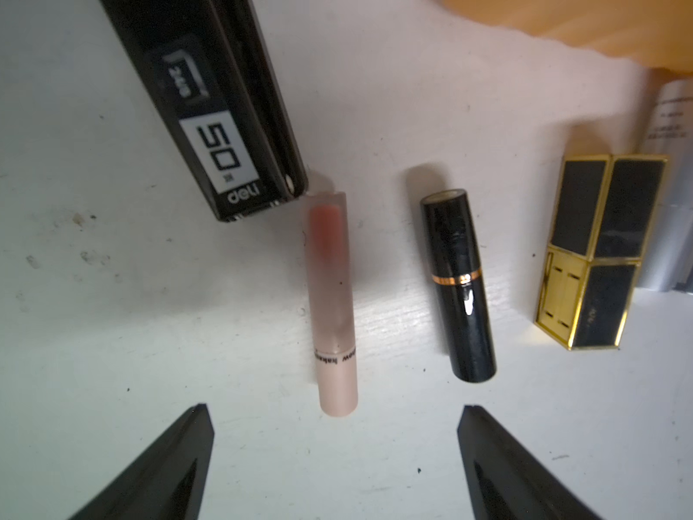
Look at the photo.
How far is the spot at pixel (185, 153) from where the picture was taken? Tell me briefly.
The estimated depth of the spot at pixel (185, 153) from the camera is 3.2 inches.

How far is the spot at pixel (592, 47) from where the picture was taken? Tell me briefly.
The estimated depth of the spot at pixel (592, 47) from the camera is 4.3 inches.

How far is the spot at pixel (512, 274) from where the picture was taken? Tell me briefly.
The estimated depth of the spot at pixel (512, 274) from the camera is 5.4 inches.

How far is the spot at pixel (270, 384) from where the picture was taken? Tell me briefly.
The estimated depth of the spot at pixel (270, 384) from the camera is 5.8 inches.

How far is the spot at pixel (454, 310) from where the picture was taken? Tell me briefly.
The estimated depth of the spot at pixel (454, 310) from the camera is 4.9 inches.

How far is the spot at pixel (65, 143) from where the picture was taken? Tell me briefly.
The estimated depth of the spot at pixel (65, 143) from the camera is 4.4 inches.

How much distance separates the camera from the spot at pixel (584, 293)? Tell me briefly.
The distance from the camera to the spot at pixel (584, 293) is 4.8 inches.

